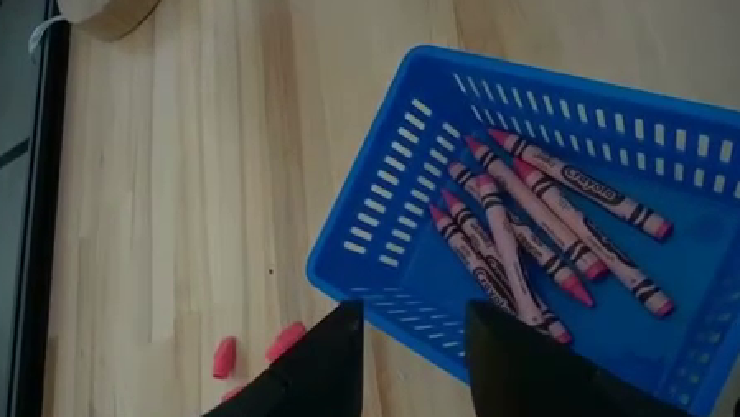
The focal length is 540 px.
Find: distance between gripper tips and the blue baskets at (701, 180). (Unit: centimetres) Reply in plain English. Approximately 14.7 cm.
